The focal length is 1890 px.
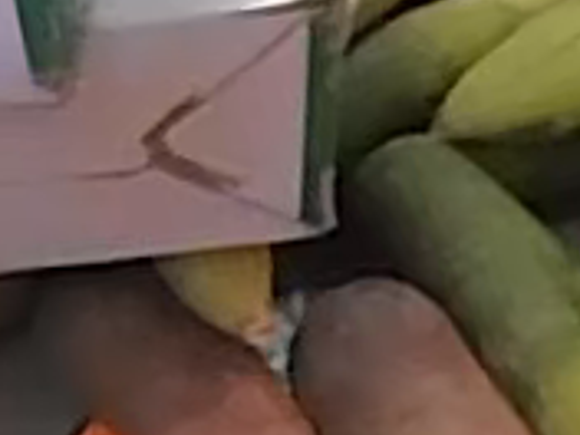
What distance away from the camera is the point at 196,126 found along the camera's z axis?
648 mm

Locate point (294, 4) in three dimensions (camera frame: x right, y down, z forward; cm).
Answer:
(0.1, -6.9, 61.0)

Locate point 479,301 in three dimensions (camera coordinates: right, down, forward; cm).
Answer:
(7.6, 3.4, 76.9)

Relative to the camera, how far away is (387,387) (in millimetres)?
725

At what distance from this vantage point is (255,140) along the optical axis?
26.02 inches

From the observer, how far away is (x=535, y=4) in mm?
823

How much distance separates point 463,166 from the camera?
0.791 m

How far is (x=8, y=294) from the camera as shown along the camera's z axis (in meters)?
0.756

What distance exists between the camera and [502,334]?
0.766 metres

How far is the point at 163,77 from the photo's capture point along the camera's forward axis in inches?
24.48

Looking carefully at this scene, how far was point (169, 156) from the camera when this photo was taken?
657 millimetres
